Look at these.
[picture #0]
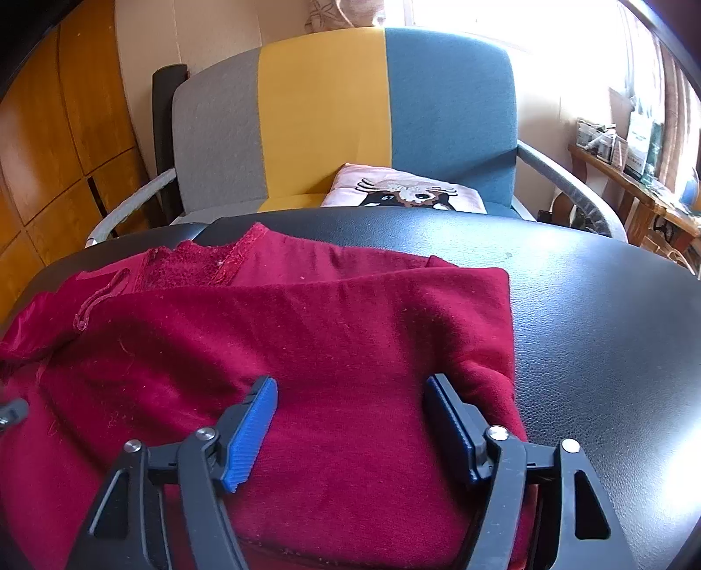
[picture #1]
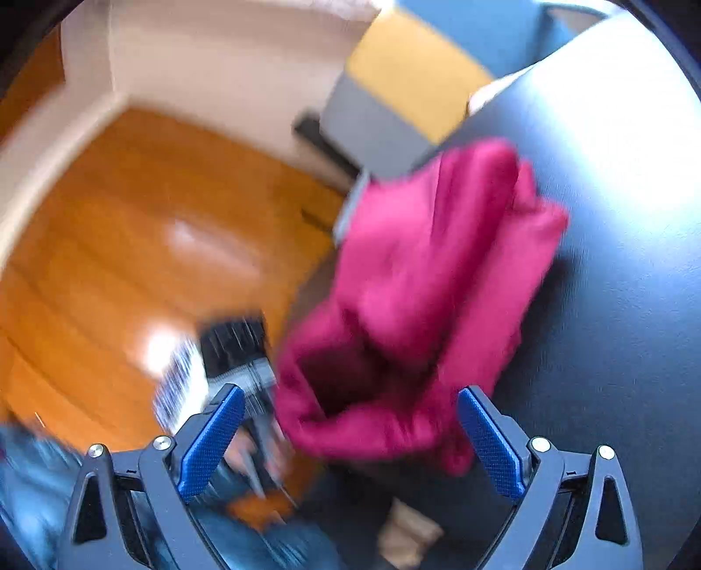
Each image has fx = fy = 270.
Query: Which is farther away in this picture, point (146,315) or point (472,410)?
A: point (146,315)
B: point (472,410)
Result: A
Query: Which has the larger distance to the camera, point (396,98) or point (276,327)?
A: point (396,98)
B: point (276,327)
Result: B
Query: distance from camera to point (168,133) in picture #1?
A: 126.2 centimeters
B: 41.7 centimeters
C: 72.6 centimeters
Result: A
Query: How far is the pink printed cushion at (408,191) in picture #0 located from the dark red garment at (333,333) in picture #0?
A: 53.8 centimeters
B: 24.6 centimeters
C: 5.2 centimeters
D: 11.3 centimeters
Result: A
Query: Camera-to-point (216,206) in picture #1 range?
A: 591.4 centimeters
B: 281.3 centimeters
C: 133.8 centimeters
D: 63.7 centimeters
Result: C
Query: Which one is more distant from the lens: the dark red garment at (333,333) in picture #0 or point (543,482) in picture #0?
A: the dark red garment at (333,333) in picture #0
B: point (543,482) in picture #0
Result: A
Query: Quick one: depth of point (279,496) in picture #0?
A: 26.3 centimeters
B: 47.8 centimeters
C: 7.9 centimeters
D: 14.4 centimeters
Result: C
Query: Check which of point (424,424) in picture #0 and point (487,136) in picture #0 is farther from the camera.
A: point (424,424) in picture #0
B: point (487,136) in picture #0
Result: B
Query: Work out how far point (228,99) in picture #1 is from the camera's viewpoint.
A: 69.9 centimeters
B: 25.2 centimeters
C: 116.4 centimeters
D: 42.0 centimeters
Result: C
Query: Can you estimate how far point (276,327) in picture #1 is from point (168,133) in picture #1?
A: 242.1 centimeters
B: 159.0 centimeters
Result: B
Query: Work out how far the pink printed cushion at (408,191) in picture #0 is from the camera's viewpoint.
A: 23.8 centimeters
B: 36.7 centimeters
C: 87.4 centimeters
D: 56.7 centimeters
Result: D
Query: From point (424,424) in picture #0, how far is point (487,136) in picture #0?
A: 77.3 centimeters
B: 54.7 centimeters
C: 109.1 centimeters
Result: A
